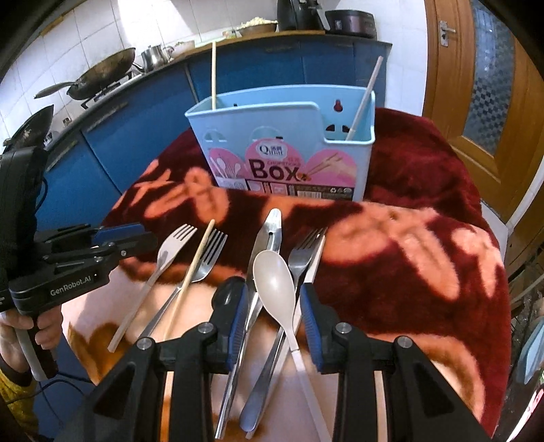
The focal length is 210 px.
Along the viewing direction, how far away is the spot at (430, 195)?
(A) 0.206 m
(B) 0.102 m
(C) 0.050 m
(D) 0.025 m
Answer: A
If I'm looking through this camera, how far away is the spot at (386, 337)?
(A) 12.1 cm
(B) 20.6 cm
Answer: A
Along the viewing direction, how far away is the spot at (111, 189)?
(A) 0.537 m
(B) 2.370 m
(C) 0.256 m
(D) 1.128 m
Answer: A
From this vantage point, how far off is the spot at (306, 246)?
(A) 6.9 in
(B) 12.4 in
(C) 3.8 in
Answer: A
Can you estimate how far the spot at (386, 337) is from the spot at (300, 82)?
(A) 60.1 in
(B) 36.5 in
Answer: B
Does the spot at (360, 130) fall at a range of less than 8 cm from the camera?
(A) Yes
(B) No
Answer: B
